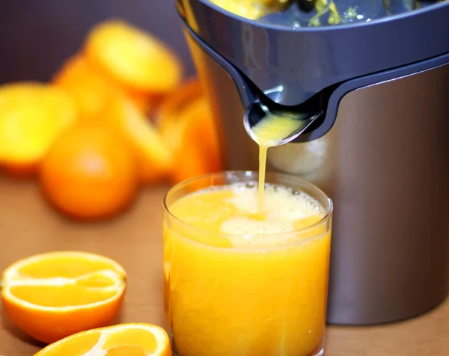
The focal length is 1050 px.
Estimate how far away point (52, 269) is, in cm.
60.4
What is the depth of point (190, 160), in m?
0.745
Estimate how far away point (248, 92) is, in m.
0.570
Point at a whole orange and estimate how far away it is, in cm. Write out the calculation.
Pixel: (90, 173)
Edges: (47, 154), (135, 192)
Apparent size = √((135 - 47)² + (192 - 154)²) = 96 px
True size ≈ 6.5 cm
Distance = focal length · true size / apparent size = 1050 · 6.5 / 96 = 71.1 cm
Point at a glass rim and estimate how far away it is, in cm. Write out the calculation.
Pixel: (255, 176)
Edges: (164, 195), (333, 209)
Apparent size = √((333 - 164)² + (209 - 195)²) = 170 px
True size ≈ 8.9 cm
Distance = focal length · true size / apparent size = 1050 · 8.9 / 170 = 55.0 cm
